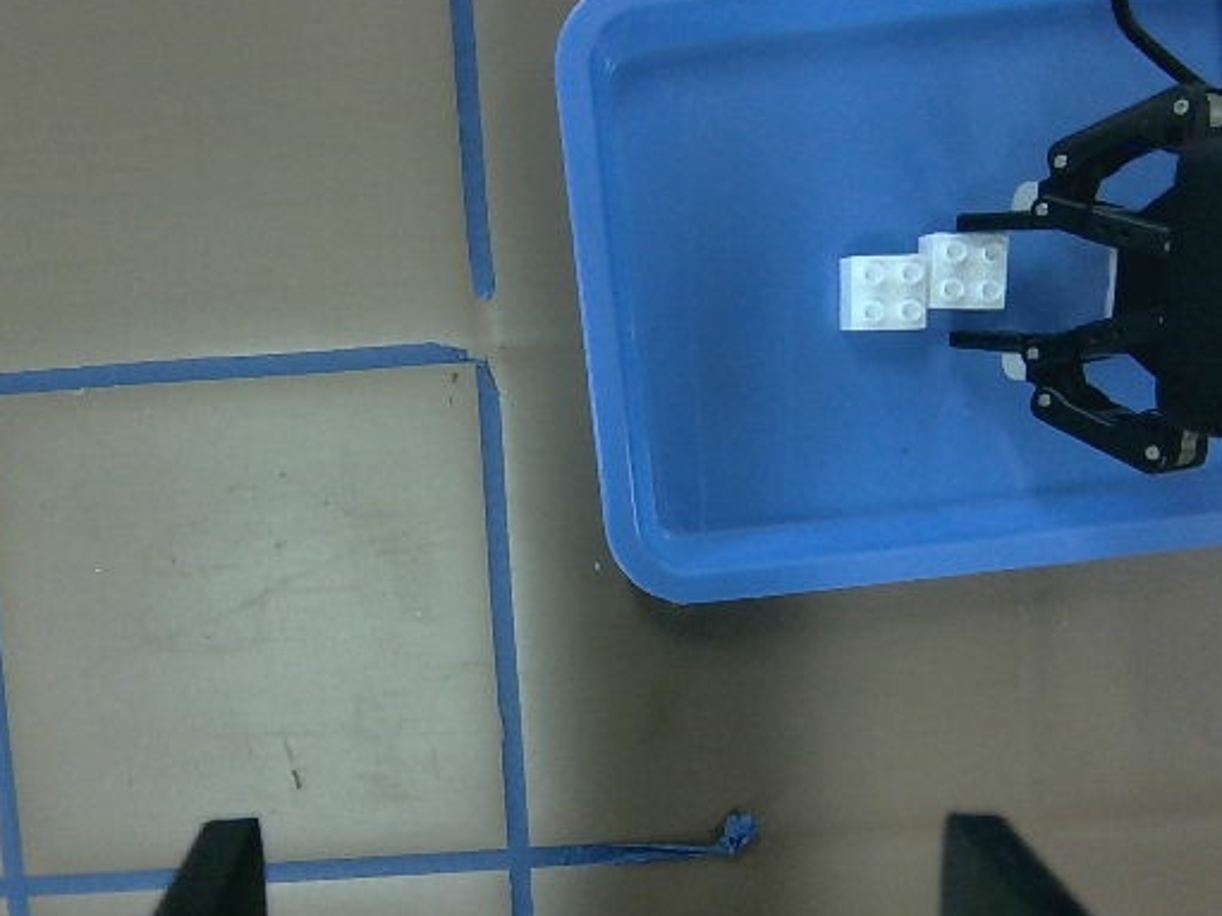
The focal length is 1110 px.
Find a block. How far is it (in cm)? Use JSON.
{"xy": [881, 283], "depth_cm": 47.5}
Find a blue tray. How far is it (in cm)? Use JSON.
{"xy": [773, 115], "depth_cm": 48.9}
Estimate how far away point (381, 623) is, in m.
0.514
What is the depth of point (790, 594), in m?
0.510
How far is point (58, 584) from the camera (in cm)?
51.5
